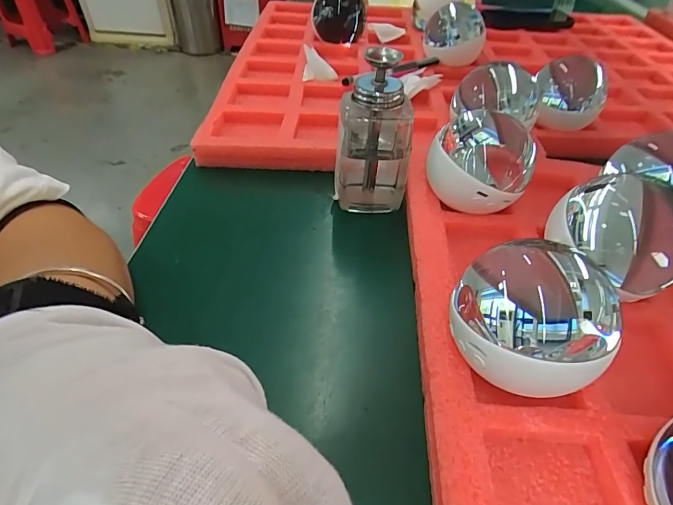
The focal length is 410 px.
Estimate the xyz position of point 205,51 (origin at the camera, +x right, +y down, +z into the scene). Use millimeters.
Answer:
(-803, -1237, 2512)

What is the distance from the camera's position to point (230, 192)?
40.6 centimetres

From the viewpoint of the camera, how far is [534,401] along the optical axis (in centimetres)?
20.5

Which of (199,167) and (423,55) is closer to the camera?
(199,167)

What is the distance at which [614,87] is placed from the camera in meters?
0.55

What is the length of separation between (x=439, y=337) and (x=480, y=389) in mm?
34

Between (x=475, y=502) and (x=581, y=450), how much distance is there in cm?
6.9

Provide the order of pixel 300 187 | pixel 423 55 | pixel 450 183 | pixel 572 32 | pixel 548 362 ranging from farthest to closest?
1. pixel 572 32
2. pixel 423 55
3. pixel 300 187
4. pixel 450 183
5. pixel 548 362

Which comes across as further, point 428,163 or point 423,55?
point 423,55

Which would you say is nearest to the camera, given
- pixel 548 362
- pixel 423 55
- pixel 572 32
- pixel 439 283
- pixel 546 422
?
pixel 548 362

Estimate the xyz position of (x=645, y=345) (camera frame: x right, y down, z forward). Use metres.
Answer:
(0.181, 0.055, 0.240)

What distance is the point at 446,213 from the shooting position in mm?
312

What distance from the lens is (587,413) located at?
201mm

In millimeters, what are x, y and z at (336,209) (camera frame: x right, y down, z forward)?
(0, -38, 364)

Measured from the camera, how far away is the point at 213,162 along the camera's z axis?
391 millimetres

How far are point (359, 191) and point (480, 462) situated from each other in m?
0.24

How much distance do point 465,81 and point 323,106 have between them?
0.534 ft

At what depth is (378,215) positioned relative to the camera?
1.174ft

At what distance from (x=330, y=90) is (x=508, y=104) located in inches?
8.36

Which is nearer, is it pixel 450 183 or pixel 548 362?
pixel 548 362

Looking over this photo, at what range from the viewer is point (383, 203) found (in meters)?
0.35

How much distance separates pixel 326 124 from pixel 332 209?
0.373ft

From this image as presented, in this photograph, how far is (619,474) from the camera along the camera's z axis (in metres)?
0.18
